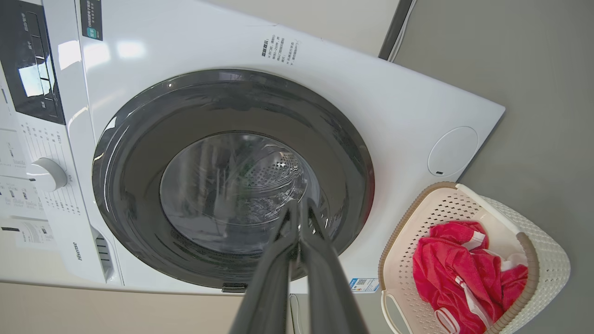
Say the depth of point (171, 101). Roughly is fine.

33 cm

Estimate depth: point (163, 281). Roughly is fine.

57 cm

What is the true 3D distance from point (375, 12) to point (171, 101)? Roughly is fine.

80 cm

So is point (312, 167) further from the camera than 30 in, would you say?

no

